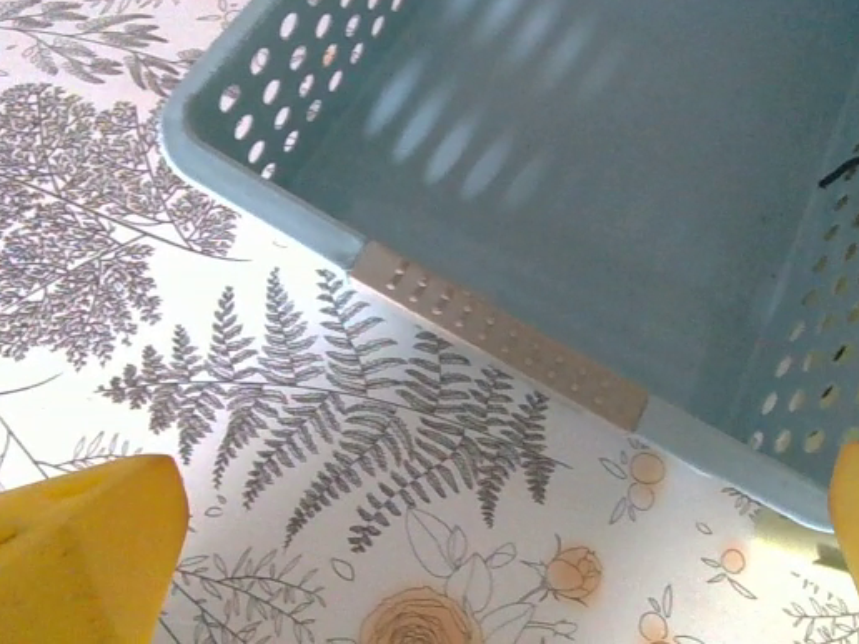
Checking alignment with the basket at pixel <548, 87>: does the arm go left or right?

right

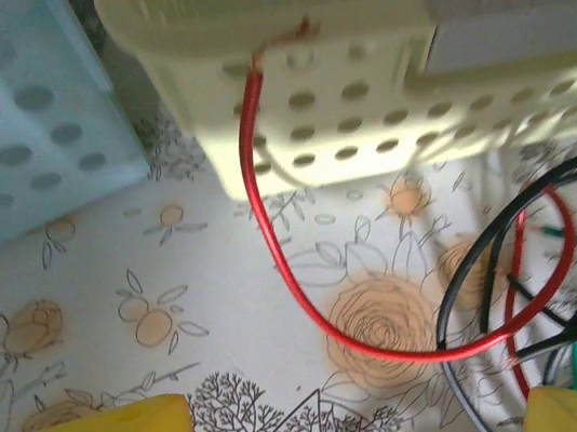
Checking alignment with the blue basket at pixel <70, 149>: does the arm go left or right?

left

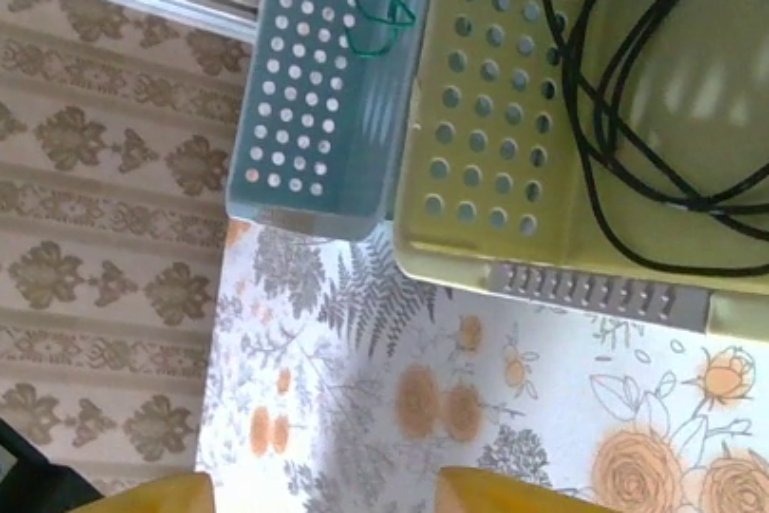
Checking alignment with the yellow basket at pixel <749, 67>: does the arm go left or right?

right

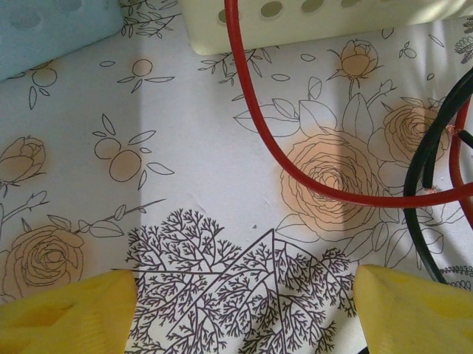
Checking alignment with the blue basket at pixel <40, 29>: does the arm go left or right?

left

